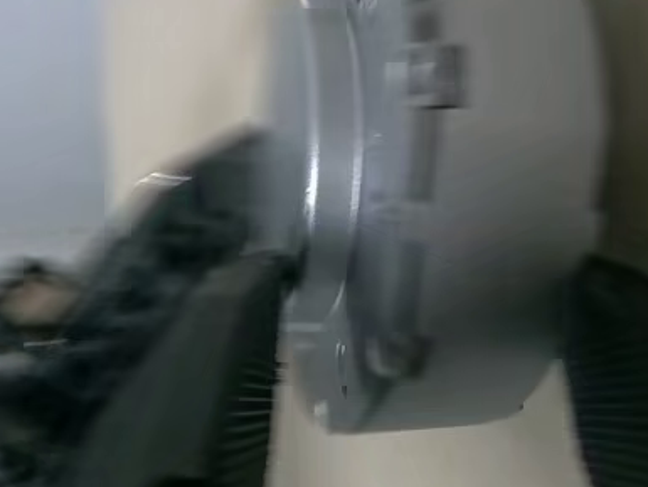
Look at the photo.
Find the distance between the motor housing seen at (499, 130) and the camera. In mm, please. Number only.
77
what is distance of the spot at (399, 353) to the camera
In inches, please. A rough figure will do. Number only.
3
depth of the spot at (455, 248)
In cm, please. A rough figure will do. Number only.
8
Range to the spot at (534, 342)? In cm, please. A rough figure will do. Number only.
9
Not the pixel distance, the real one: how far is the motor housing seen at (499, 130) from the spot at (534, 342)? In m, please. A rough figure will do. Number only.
0.03
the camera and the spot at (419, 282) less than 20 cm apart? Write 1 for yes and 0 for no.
1
